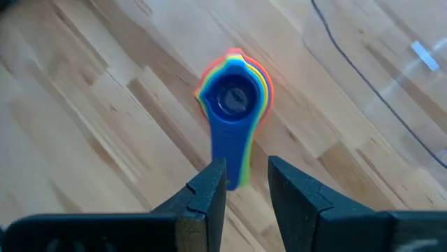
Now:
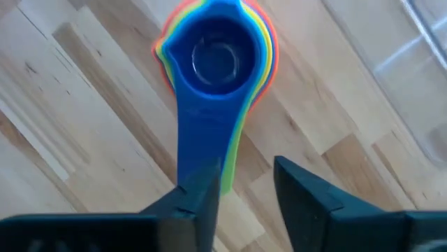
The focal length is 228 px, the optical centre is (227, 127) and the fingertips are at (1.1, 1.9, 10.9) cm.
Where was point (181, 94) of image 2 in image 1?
[212, 122]
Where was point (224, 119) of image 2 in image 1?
[239, 136]
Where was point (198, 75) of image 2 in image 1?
[222, 109]
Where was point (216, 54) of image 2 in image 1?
[233, 96]
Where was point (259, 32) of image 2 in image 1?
[258, 81]
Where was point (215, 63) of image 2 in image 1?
[232, 101]
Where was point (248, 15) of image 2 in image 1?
[250, 71]
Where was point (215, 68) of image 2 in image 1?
[233, 104]
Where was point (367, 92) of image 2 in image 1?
[348, 111]
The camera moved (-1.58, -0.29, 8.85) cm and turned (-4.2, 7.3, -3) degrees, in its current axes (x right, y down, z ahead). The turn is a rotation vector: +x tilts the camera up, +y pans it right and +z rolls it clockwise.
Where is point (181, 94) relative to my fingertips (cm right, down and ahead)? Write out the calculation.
Match in image 1: (212, 122)
Lens distortion: small
Without the rotation = (212, 122) rotated by (4.2, -7.3, 3) degrees = (183, 103)
Shift in y = 103 - 94 = 9 px, too small to triangulate
Estimated depth ≈ 14.8 cm
Right of the camera = (x - centre x) × depth / focal length = (181 - 227) × 14.8 / 228 = -3.0 cm
Down from the camera = (y - centre y) × depth / focal length = (94 - 127) × 14.8 / 228 = -2.1 cm
From the fingertips = (right, down, depth) - fingertips = (-3.0, -2.1, 14.8) - (1.1, 1.9, 10.9) = (-4.1, -4.0, 3.9) cm
Between the fingers? no
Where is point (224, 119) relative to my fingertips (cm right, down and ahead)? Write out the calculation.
Match in image 1: (239, 136)
Lens distortion: small
Without the rotation = (239, 136) rotated by (4.2, -7.3, 3) degrees = (210, 119)
Shift in x = 210 - 224 = -14 px
Pixels from centre = 210 - 227 = -17 px
Depth = (focal length × move right - pixels from centre × move ahead) / shift = (228 × (-1.58) - (-17) × 8.85) / (-14) = (-360.24 - (-150.45)) / (-14) = -209.79 / (-14) = 15.0 cm
Right of the camera = (x - centre x) × depth / focal length = (224 - 227) × 15.0 / 228 = -0.2 cm
Down from the camera = (y - centre y) × depth / focal length = (119 - 127) × 15.0 / 228 = -0.5 cm
From the fingertips = (right, down, depth) - fingertips = (-0.2, -0.5, 15.0) - (1.1, 1.9, 10.9) = (-1.3, -2.4, 4.1) cm
Between the fingers? no
